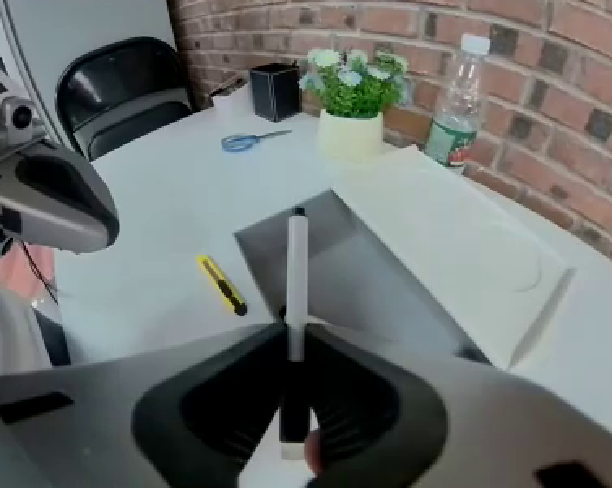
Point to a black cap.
(294, 420)
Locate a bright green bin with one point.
Can't see any bright green bin.
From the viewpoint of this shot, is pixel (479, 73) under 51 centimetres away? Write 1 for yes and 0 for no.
1
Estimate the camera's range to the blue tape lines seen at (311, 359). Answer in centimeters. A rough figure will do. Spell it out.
Not in frame.
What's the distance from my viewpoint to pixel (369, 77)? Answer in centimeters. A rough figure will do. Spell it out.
Thirty-two centimetres.
